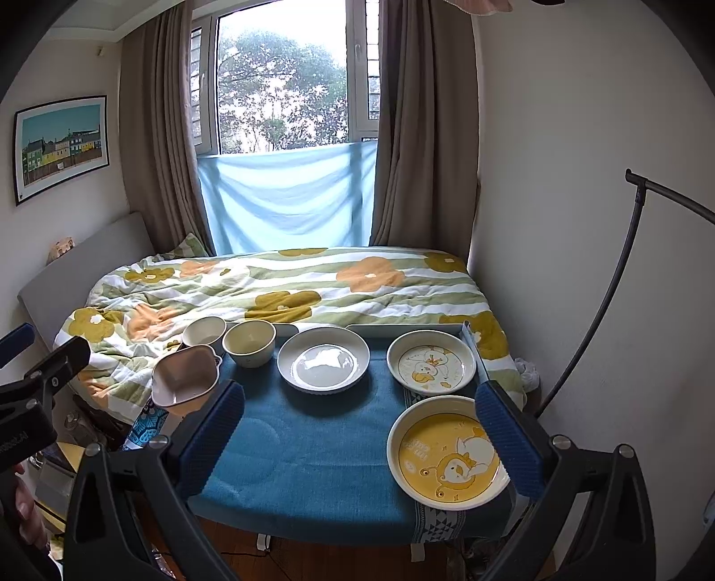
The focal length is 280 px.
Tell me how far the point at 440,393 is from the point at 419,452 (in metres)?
0.117

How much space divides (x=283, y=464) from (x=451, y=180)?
4.731 ft

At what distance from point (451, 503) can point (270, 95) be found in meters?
1.938

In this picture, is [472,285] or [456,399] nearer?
[456,399]

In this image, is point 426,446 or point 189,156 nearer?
point 426,446

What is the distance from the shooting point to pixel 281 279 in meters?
1.211

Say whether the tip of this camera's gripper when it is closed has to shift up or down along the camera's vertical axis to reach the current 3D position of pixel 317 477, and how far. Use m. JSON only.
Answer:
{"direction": "down", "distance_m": 0.213}

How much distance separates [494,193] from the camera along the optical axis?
109.7cm

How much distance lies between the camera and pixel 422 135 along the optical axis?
120.6cm

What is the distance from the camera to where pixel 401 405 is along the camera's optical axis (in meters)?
0.454

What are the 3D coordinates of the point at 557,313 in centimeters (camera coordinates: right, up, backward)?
(62.4, -2.4, -69.8)

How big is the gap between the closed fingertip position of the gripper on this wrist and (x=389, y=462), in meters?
0.265

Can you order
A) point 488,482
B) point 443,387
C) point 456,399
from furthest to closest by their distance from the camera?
point 443,387 > point 456,399 > point 488,482

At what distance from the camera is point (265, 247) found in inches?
68.00

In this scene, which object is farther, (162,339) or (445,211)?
(445,211)

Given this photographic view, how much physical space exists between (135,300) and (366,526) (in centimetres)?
130.6

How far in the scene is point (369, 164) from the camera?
1.477m

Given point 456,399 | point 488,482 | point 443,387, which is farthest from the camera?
point 443,387

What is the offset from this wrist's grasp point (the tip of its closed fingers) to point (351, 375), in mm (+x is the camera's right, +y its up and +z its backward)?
(-15, -94, -376)

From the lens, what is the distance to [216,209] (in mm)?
1587

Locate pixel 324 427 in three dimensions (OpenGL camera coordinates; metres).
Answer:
(-0.057, -0.200, -0.419)

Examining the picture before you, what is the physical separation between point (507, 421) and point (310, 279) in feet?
3.784

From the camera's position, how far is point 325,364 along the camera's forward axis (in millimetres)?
535

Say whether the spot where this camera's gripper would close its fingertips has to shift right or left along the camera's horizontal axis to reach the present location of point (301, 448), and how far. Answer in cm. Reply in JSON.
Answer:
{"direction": "left", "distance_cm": 9.0}

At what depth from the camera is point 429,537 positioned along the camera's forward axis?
275 mm

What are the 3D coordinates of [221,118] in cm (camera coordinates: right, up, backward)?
(-88.0, 119.8, -129.2)

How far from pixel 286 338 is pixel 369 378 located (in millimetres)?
217
